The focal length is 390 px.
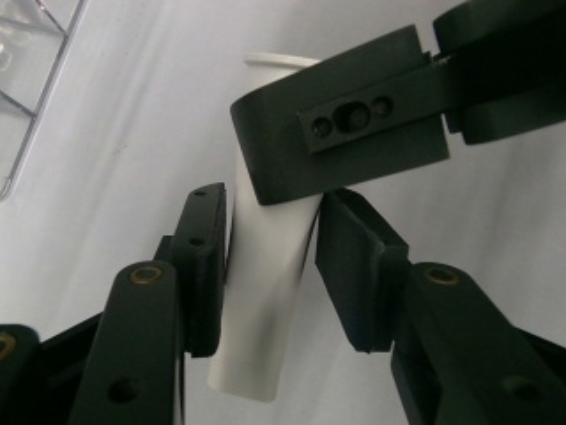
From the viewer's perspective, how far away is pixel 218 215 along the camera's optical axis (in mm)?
93

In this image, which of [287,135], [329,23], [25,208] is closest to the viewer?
[287,135]

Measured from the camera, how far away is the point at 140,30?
6.95 inches

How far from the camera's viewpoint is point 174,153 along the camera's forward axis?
6.66 inches

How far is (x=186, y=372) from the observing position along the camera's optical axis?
0.156 m

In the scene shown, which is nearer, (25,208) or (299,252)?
(299,252)

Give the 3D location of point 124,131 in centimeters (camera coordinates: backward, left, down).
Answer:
(-16.9, 7.2, -3.7)

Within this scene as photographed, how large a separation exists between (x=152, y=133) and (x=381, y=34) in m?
0.115

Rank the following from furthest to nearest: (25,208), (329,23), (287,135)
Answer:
(329,23), (25,208), (287,135)

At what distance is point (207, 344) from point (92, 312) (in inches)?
3.98

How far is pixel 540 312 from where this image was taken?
0.170 m

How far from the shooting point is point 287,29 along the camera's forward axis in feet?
0.594

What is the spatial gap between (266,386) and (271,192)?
0.199ft

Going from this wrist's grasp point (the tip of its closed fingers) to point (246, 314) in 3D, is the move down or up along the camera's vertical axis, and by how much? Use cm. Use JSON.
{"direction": "down", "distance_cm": 2.4}

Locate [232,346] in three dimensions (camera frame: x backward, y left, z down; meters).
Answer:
(-0.102, 0.014, 0.036)

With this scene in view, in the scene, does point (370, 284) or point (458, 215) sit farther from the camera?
point (458, 215)

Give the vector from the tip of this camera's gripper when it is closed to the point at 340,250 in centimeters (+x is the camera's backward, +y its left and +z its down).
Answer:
(1.7, -1.4, 0.7)

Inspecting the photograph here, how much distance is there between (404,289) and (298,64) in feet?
0.173

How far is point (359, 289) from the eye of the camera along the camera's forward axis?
8.5 cm

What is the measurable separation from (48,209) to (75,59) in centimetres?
7.2

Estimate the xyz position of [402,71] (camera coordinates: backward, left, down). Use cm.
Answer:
(-5.9, -1.8, -2.1)

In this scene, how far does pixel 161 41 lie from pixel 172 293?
0.493 ft

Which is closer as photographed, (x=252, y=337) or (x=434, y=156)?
(x=434, y=156)

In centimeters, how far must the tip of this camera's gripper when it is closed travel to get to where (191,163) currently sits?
7.4

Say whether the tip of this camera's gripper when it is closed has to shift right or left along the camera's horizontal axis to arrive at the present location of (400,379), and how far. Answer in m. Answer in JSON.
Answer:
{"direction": "right", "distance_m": 0.023}

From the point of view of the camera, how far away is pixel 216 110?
173 mm

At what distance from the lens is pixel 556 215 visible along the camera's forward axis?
17.7 centimetres
